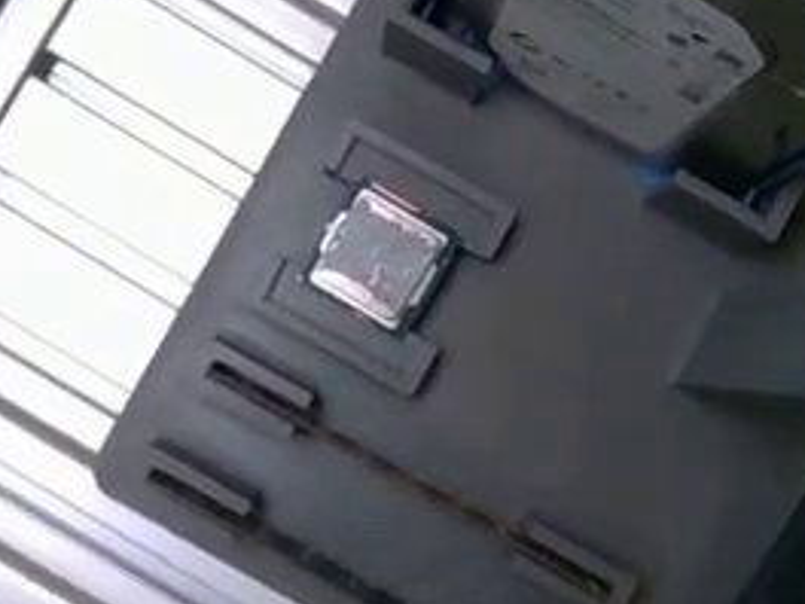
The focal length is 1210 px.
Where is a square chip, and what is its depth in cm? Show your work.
Location: (379, 254)
Endpoints: (326, 227), (431, 288)
Apparent span = sqrt((431 - 326)^2 + (288 - 227)^2) = 121 px
True span: about 3.6 cm
Depth = focal length * true span / apparent span = 1210 * 3.6 / 121 = 36.0 cm
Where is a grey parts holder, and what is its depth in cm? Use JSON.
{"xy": [489, 483], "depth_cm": 37.0}
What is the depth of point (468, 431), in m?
0.370
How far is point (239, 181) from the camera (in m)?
0.375
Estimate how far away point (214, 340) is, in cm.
34.7
